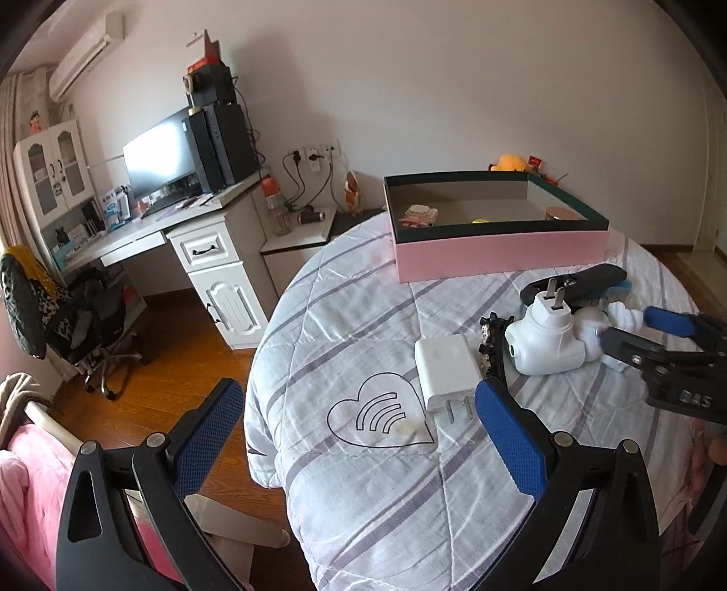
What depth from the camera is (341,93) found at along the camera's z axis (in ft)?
3.407

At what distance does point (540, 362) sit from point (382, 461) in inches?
4.83

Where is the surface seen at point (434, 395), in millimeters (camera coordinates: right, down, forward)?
(47, 59, 159)

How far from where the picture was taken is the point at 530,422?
7.2 centimetres

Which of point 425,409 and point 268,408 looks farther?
point 268,408

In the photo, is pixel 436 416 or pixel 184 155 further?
pixel 184 155

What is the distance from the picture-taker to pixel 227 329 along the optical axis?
47.70 inches

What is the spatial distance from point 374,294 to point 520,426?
0.217 m

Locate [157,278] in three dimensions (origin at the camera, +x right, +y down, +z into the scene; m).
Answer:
(-1.511, -0.157, 1.736)

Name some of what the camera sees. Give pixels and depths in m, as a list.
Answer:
- quilt (364, 478): 0.141 m
- flat white charger (448, 373): 0.169 m

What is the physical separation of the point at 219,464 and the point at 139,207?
157.7 centimetres

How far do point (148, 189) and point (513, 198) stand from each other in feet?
5.457

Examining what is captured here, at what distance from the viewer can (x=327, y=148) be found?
1.207 meters

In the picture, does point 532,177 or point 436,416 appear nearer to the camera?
point 436,416

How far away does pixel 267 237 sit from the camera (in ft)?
3.942

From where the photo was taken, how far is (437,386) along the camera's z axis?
0.534 feet

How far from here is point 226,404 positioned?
0.295 ft

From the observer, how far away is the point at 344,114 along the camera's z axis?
43.44 inches
